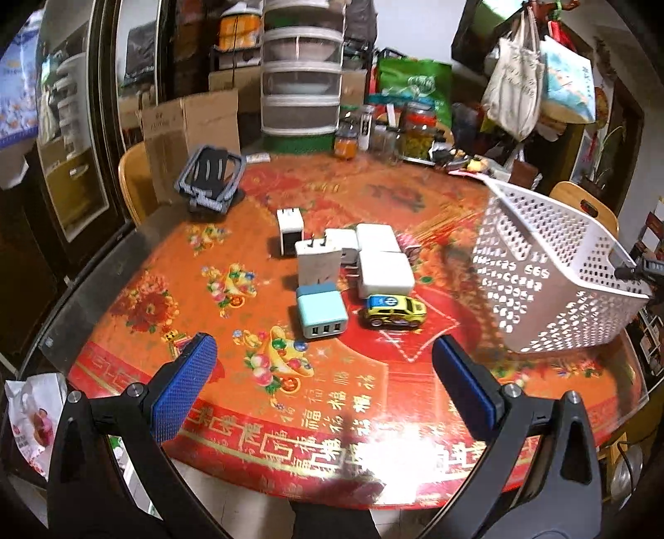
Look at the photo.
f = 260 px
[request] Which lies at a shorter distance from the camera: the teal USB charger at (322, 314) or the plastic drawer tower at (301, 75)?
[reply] teal USB charger
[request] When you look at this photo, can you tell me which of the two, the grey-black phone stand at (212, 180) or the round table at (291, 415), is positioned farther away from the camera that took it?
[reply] grey-black phone stand
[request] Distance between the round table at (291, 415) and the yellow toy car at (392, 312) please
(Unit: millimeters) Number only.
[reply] 143
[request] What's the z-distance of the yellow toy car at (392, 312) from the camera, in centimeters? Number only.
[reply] 25.4
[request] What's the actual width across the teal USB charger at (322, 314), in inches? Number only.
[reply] 1.8
